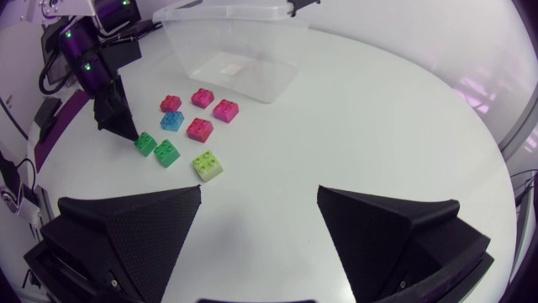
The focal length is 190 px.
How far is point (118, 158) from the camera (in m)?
0.288
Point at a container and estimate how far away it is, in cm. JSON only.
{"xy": [238, 38], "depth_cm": 24.8}
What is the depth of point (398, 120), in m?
0.302
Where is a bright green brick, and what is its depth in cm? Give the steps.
Position in the image: (208, 167)
Edge pixels: (200, 155), (214, 176)
Apparent size = sqrt((214 - 200)**2 + (176 - 155)**2) = 25 px
True size ~ 3.4 cm
Distance = focal length * true size / apparent size = 190 * 3.4 / 25 = 25.8 cm
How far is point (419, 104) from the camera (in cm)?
32.7
